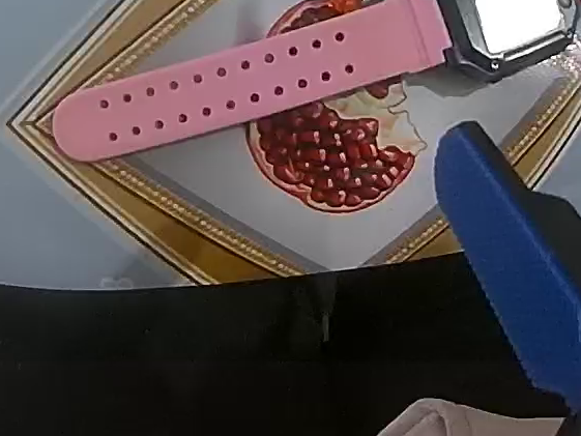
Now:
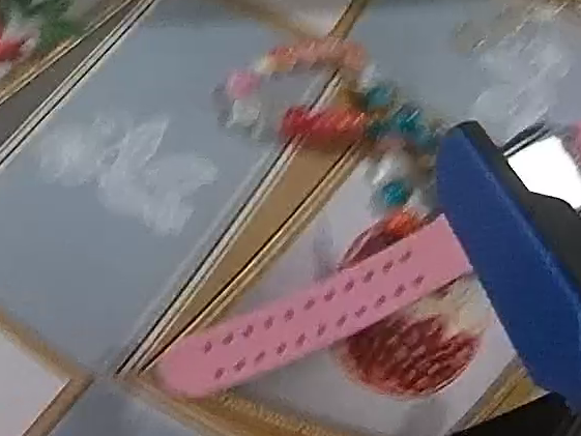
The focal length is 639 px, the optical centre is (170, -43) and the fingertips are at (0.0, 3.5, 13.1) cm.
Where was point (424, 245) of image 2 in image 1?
[361, 29]
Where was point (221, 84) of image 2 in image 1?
out of view
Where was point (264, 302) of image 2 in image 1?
[173, 61]
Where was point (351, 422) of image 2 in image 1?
[255, 225]
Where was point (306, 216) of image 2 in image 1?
out of view
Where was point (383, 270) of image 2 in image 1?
[311, 47]
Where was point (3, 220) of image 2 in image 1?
out of view
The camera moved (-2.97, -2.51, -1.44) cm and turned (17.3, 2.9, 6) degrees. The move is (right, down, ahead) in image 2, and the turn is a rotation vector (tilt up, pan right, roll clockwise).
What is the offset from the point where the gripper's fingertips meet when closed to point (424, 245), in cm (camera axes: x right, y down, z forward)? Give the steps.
In image 1: (361, 29)
Lens distortion: too large to triangulate
Estimated depth ≈ 17.2 cm
Right of the camera ≈ 7.8 cm
Down from the camera ≈ 8.9 cm
From the fingertips = (right, down, depth) − fingertips = (7.8, 8.9, 17.2) − (0.0, 3.5, 13.1) = (7.8, 5.4, 4.1) cm
Between the fingers? no
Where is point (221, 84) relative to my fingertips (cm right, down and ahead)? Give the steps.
In image 1: out of view, so can't triangulate
Estimated depth ≈ 22.0 cm
Right of the camera = (x − centre x) × depth ÷ focal length = (221 − 170) × 22.0 ÷ 639 = 1.8 cm
Down from the camera = (y − centre y) × depth ÷ focal length = (84 − (-43)) × 22.0 ÷ 639 = 4.4 cm
From the fingertips = (right, down, depth) − fingertips = (1.8, 4.4, 22.0) − (0.0, 3.5, 13.1) = (1.8, 0.9, 8.9) cm
Between the fingers? no
